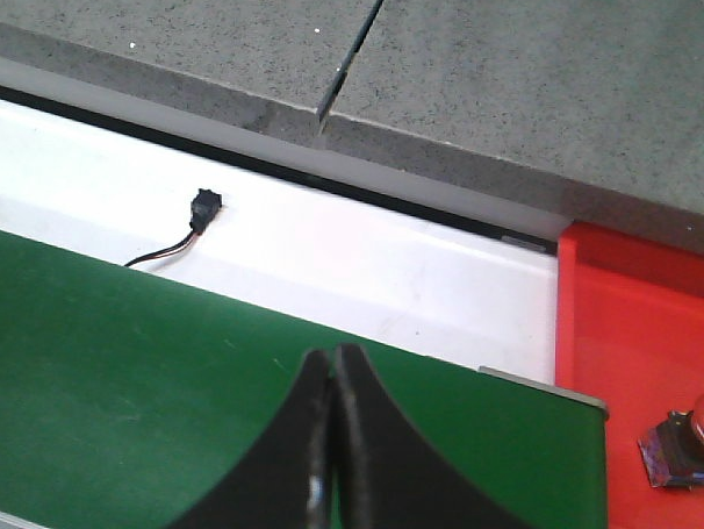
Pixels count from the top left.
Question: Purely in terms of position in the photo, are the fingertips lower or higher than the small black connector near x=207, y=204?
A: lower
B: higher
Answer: A

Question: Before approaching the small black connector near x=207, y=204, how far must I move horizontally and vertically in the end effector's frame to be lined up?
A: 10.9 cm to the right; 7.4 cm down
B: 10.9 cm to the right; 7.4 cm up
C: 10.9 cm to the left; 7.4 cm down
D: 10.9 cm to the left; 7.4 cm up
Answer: C

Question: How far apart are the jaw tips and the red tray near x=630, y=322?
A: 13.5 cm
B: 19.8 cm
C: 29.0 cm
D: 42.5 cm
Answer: D

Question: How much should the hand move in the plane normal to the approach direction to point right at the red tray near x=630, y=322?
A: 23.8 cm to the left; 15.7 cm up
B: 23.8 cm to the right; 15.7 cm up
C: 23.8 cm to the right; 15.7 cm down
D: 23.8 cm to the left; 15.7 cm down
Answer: C

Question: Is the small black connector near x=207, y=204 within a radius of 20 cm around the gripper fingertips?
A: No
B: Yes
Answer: A

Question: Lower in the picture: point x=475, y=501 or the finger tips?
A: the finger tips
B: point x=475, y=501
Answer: B

